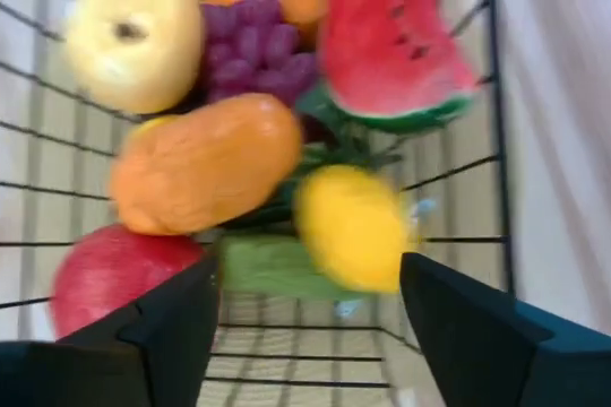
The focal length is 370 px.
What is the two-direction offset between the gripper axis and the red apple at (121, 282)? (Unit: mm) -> Aligning the claw with the red apple at (121, 282) in the gripper's frame takes 81 millimetres to the left and 34 millimetres down.
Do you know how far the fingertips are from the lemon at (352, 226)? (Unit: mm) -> My estimate: 65 millimetres.
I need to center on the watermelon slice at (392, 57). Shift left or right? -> Right!
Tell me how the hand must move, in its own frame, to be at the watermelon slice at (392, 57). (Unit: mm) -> Measured from the fingertips in the gripper's frame, the watermelon slice at (392, 57) lies 40 millimetres to the right, 63 millimetres up and 74 millimetres forward.
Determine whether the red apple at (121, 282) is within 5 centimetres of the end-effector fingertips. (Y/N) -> N
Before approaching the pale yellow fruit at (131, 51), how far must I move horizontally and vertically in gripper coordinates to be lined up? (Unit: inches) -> Shift 3.2 inches to the left and 2.6 inches up.
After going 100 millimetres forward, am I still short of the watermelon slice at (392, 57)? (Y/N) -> N
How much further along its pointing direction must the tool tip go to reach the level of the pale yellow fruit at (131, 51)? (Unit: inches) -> 3.8 inches more.
